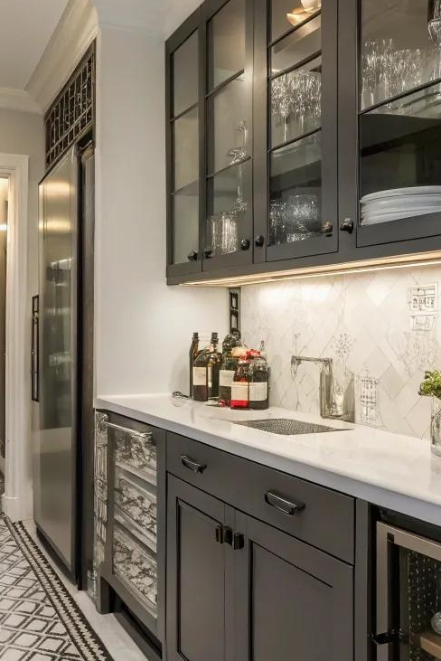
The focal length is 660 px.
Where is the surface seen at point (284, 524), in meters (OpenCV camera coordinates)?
(0.14, 0.46, 1.60)

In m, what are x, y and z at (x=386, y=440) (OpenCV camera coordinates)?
(0.47, 0.32, 1.99)

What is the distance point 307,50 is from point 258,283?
1.06 metres

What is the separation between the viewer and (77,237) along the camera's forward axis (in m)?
3.11

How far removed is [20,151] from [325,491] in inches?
140

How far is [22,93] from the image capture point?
421 cm

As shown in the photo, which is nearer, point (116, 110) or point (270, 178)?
point (270, 178)

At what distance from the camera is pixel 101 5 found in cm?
295

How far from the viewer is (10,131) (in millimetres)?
4253

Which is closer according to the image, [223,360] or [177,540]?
[177,540]

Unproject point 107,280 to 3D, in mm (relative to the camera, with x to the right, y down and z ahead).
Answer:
(-519, -225, 2959)

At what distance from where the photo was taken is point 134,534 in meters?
2.55

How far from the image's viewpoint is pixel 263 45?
2.37 meters

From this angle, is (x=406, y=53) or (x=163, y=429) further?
(x=163, y=429)

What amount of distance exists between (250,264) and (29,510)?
106 inches

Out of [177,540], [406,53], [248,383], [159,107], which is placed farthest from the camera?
[159,107]

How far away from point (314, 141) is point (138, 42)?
1.41 meters

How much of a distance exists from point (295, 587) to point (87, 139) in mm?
2361

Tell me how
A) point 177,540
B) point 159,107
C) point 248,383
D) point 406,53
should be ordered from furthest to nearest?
point 159,107 → point 248,383 → point 177,540 → point 406,53

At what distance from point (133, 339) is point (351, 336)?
1.05 meters

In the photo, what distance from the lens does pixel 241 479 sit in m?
1.79

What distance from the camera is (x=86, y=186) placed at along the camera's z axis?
3101mm

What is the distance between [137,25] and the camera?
121 inches
